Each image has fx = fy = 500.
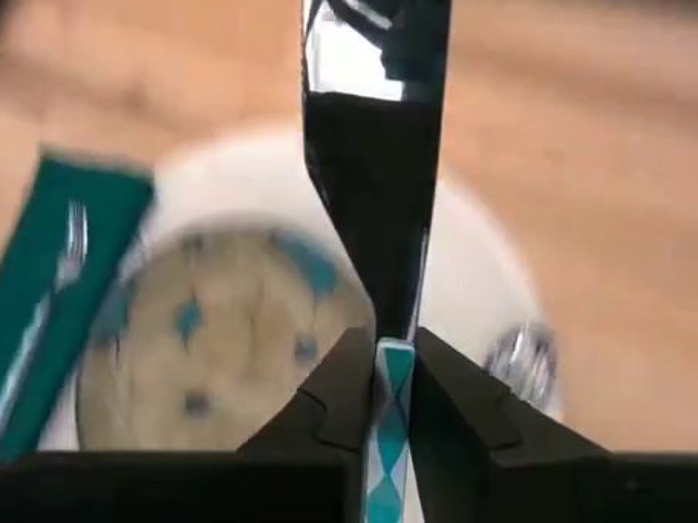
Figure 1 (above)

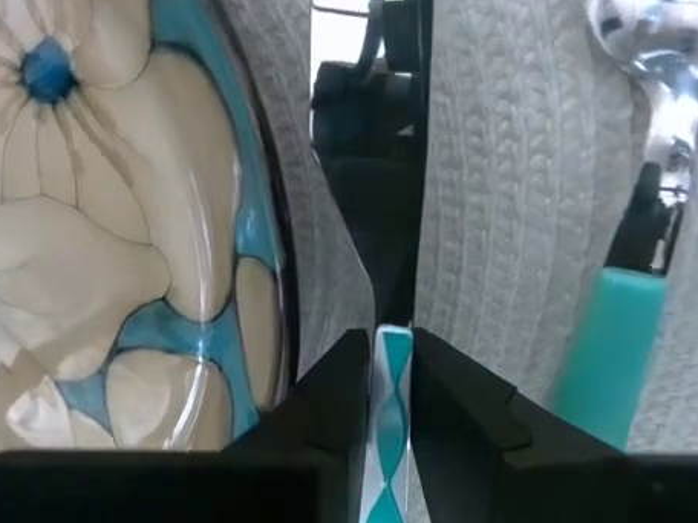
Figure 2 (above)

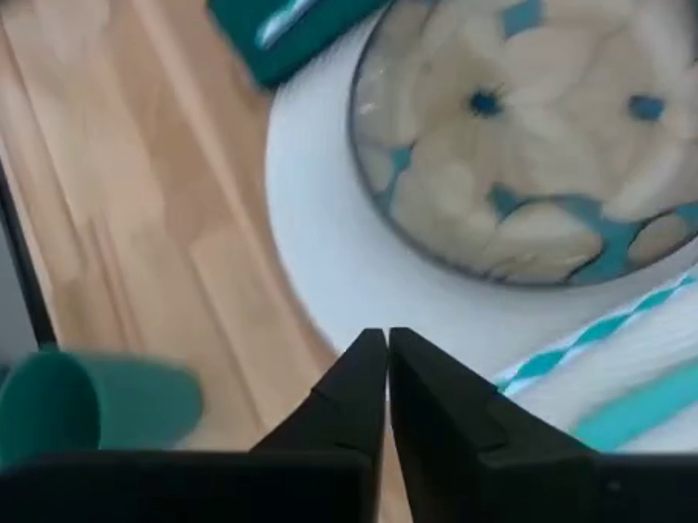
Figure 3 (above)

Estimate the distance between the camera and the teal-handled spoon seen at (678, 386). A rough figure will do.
24 centimetres

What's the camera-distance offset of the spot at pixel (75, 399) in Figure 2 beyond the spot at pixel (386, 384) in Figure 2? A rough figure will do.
6 centimetres

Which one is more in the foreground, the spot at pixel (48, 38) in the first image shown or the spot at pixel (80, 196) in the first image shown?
the spot at pixel (80, 196) in the first image shown

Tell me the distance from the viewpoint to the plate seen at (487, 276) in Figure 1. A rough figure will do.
31 centimetres

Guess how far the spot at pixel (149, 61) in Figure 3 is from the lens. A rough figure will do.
40 centimetres

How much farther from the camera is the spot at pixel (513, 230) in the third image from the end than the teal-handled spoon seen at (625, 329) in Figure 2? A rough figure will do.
23 centimetres

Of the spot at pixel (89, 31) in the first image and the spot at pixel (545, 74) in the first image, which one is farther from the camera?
the spot at pixel (89, 31) in the first image

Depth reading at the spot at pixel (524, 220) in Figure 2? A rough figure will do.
9 centimetres

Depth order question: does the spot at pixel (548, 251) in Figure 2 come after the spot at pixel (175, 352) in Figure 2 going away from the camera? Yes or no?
no

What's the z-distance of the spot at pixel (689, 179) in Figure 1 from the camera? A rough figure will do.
30 centimetres

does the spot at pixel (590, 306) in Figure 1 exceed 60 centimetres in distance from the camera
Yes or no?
no

